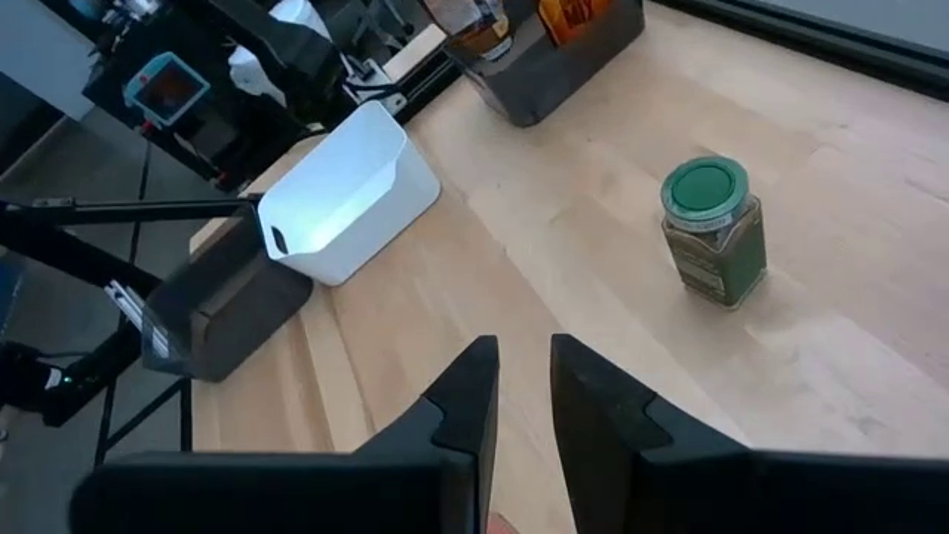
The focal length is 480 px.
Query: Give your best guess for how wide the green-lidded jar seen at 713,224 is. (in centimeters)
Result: 5.3
